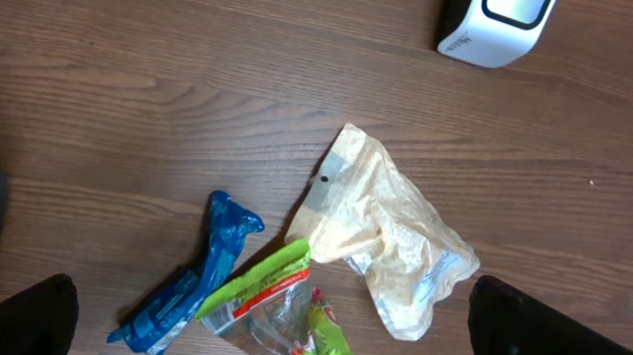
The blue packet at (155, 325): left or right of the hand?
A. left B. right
A
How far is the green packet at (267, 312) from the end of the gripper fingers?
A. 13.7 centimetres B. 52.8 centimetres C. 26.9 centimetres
C
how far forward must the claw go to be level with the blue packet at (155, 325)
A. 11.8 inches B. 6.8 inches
B
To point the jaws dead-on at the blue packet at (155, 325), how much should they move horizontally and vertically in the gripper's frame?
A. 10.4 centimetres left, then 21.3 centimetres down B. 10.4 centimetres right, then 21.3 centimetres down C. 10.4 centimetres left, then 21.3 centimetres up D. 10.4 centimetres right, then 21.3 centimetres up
A
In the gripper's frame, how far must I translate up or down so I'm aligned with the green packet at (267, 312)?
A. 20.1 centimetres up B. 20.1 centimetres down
B
